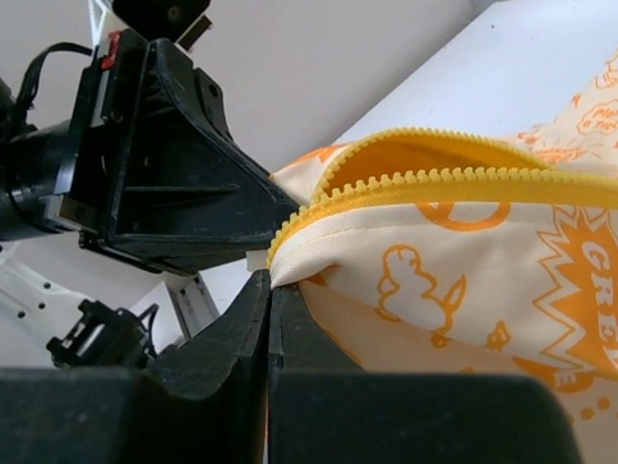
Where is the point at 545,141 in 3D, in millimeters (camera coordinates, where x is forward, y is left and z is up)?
(413, -194, 75)

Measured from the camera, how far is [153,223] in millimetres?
210

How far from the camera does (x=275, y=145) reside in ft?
2.750

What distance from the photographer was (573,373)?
142mm

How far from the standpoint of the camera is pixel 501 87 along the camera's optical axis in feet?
2.152

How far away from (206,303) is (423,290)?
0.606m

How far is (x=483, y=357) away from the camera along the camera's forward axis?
0.141 meters

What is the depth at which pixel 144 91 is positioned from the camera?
223 mm

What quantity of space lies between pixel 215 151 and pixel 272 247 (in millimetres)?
75

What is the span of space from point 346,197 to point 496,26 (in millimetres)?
794

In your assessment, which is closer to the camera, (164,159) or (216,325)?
(216,325)

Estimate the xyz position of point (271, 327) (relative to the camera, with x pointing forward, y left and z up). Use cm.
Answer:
(10.1, 0.8, -1.9)

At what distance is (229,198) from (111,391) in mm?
170

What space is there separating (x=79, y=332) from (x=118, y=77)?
346mm

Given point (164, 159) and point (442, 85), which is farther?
point (442, 85)

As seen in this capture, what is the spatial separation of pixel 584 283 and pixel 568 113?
32.5cm

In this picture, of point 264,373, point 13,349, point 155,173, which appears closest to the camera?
point 264,373

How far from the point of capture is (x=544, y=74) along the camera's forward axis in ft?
2.029

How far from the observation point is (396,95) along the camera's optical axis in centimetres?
83.9

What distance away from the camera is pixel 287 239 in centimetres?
14.3

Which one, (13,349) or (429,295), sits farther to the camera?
(13,349)

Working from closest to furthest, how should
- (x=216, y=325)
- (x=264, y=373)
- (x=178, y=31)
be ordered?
1. (x=264, y=373)
2. (x=216, y=325)
3. (x=178, y=31)

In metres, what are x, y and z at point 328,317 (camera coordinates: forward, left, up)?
(0.136, -0.005, -0.023)
